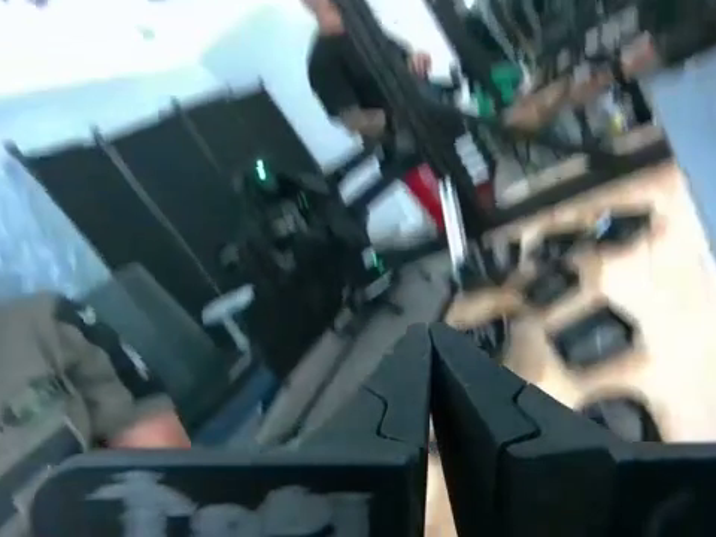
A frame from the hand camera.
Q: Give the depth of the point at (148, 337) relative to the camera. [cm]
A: 197 cm
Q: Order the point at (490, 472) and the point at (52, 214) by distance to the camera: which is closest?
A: The point at (490, 472)
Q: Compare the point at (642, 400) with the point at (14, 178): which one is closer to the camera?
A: The point at (642, 400)
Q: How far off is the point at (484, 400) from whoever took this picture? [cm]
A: 7 cm
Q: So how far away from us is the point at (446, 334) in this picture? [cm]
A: 10 cm
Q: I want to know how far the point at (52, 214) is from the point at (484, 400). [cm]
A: 289 cm
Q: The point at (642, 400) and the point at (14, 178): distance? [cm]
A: 290 cm
